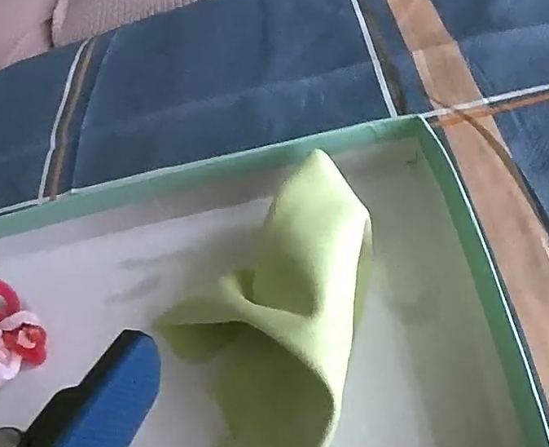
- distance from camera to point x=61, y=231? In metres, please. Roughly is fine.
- 0.23 m
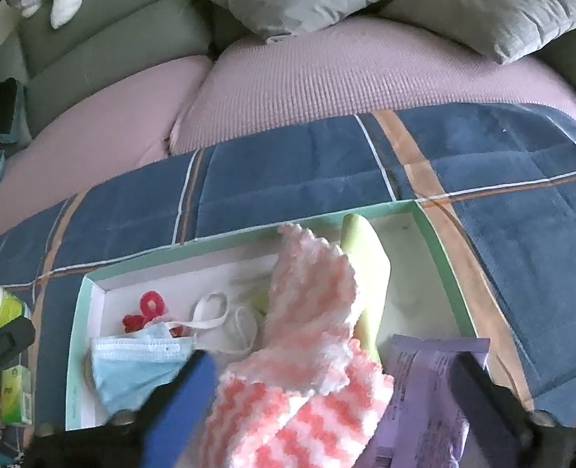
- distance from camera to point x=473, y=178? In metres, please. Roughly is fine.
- 0.24 m
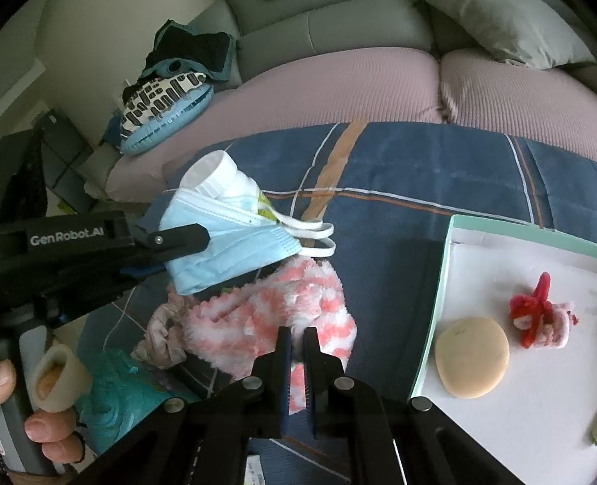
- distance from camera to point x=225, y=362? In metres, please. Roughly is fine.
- 0.14 m
